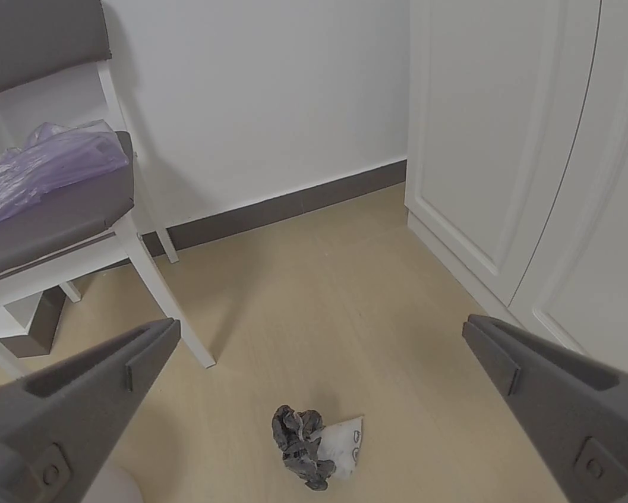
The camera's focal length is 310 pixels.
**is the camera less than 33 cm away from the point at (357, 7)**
No.

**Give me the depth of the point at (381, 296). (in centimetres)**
~74.8 cm.

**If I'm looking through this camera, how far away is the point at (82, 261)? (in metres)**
~0.384 m.

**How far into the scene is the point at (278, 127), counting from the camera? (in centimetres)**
~78.0 cm.

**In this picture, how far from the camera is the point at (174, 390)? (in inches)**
~24.6 in.

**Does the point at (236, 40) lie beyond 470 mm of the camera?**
Yes.

